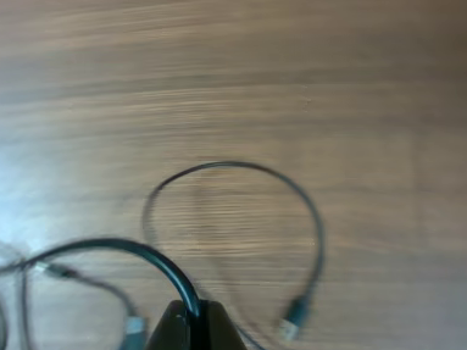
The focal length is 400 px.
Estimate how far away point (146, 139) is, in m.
0.359
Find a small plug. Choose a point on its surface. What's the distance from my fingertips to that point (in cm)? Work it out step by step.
Where the fingertips would meet: pixel (196, 319), depth ≈ 9.5 cm
Small plug: pixel (292, 322), depth ≈ 31.0 cm
Forward = object depth - fingertip depth = 31.0 - 9.5 = 21.5 cm
Right of the fingertips ≈ 7.5 cm
Down from the fingertips ≈ 8.2 cm
Total distance = √(forward² + right² + down²) = √(21.5² + 7.5² + 8.2²) = 24.2 cm
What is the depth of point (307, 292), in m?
0.314
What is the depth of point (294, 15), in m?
0.373
